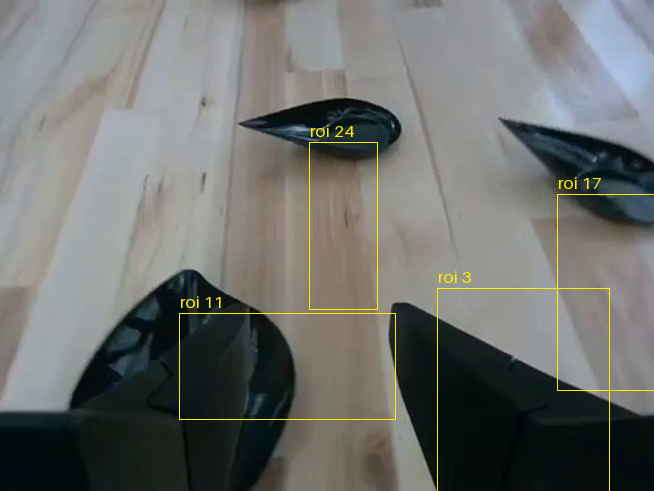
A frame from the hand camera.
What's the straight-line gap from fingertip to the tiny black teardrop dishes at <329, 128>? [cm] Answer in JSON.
{"answer_cm": 18.9}
